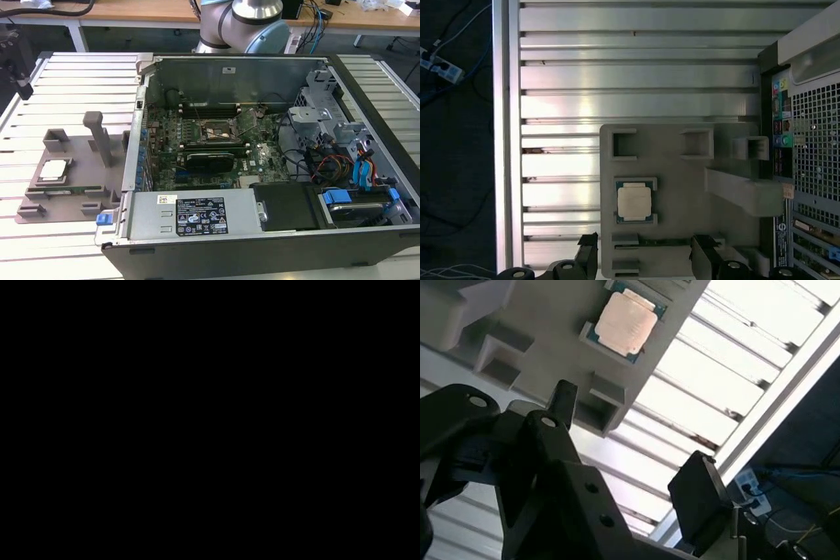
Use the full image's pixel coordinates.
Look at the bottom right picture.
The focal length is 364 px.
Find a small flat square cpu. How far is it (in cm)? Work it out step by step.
Position in the image: (625, 323)
Opposite edges: (602, 310), (649, 336)
Span in pixels = √((649 - 602)² + (336 - 310)²) = 54 px
True span ≈ 4.4 cm
Distance from the camera = focal length · true span / span in pixels = 364 · 4.4 / 54 = 29.7 cm
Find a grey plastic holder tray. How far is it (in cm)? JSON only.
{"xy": [546, 286], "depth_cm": 30.2}
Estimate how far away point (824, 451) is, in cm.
128.7
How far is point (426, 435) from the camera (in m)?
0.08
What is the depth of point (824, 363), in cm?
33.3
